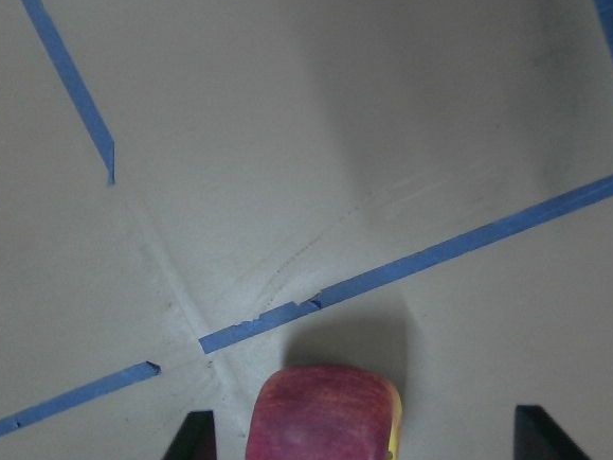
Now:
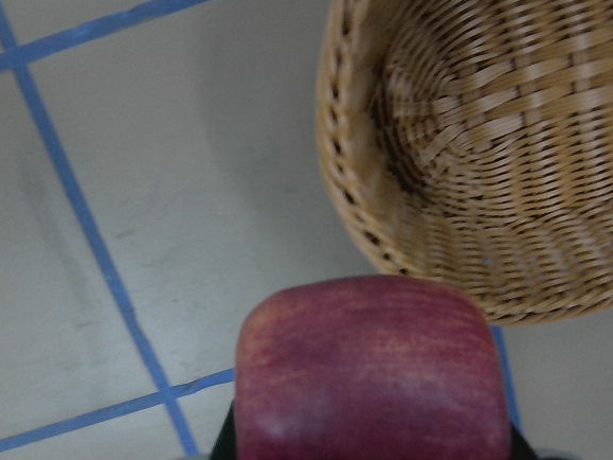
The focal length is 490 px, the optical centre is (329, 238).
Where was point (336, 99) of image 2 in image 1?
out of view
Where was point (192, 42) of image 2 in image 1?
out of view
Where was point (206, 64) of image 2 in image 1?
out of view
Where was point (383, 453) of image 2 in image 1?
moved
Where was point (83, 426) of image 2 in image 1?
[516, 227]
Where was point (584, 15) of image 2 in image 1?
out of view
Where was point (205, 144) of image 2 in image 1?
out of view
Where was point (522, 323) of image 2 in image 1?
out of view
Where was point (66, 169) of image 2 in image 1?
out of view
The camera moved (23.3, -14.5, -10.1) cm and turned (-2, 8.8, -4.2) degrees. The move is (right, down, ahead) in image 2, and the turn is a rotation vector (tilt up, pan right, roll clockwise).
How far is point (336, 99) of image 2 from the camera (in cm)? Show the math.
In image 1: out of view, so can't triangulate
Estimated depth: about 23.5 cm
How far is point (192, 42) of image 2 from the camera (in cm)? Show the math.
In image 1: out of view, so can't triangulate
Estimated depth: about 28.7 cm
